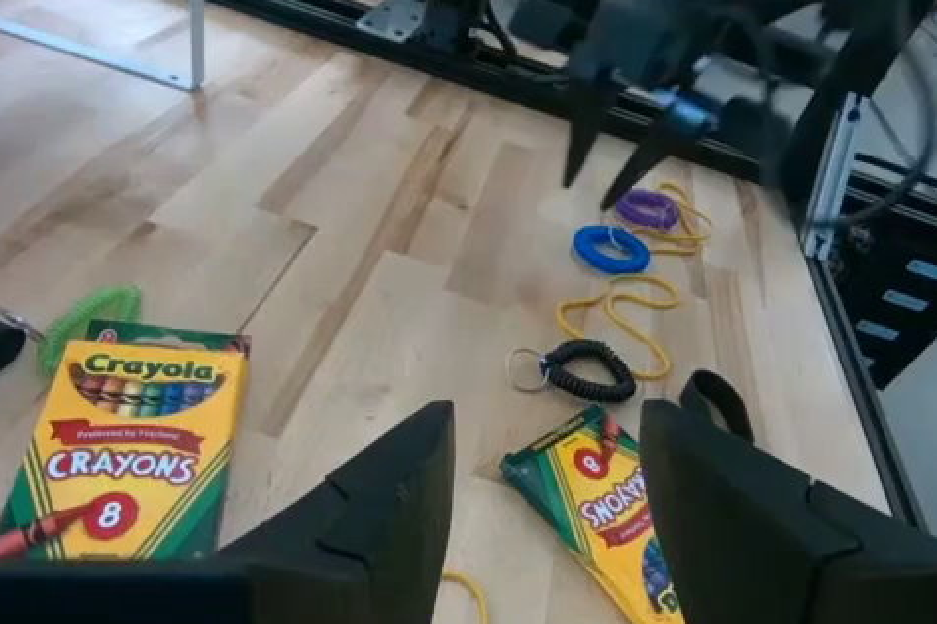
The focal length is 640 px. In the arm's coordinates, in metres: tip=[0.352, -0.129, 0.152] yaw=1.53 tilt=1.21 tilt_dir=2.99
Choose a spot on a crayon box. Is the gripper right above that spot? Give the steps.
Crayon box: pixel (125, 460)
Where the gripper would land: below the picture
Gap right in the picture: about -0.115 m
Gap up in the picture: about 0.076 m
Picture right, in the arm's axes = (cos(yaw), sin(yaw)) = (cos(1.53), sin(1.53)) = (0.041, 0.999)
Picture up, in the arm's axes = (-sin(yaw), cos(yaw)) = (-0.999, 0.041)
Move = gap right * picture right + gap up * picture up = -0.115 * (0.041, 0.999) + 0.076 * (-0.999, 0.041) = (-0.081, -0.112) m
Goal = tip + move = (0.352, -0.129) + (-0.081, -0.112) = (0.271, -0.241) m
Distance to move = sqrt((-0.081)^2 + (-0.112)^2) = 0.138 m
Lined up (within 0.02 m)? 0.138 >= 0.02, so no
